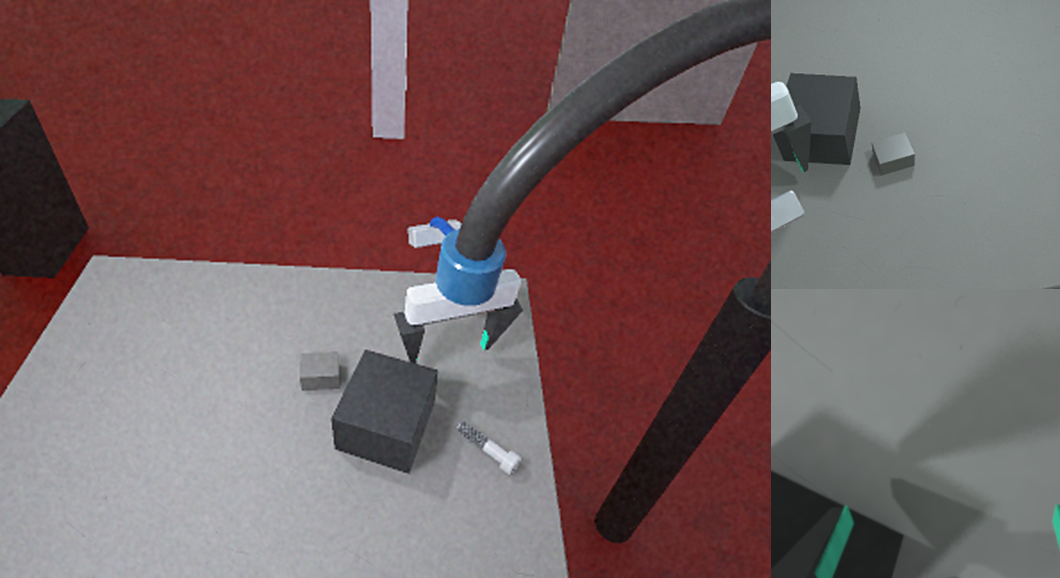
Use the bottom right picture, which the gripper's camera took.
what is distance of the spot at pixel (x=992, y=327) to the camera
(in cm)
~12.4 centimetres
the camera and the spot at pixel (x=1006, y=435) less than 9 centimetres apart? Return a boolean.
False
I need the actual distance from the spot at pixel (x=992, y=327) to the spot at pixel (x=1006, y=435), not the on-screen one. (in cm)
~5.5 centimetres
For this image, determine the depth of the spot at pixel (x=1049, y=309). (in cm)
~11.5 centimetres
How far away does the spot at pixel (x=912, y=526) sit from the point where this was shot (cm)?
~19.5 centimetres
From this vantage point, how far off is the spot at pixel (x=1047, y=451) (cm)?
~14.9 centimetres
